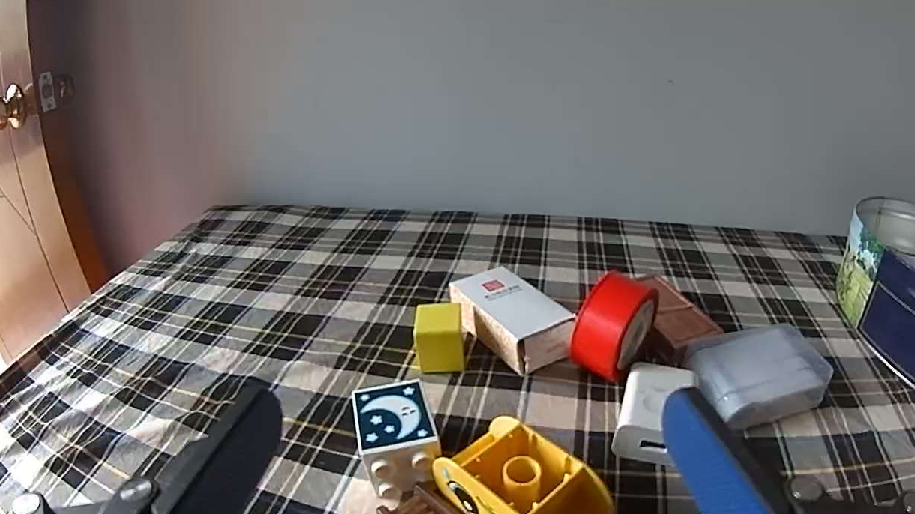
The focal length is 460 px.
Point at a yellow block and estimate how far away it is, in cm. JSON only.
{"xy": [436, 325], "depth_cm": 24.3}
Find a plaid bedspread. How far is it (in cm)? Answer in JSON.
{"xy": [298, 298], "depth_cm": 32.2}
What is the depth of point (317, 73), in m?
0.440
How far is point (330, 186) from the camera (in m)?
0.491
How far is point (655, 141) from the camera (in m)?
0.404
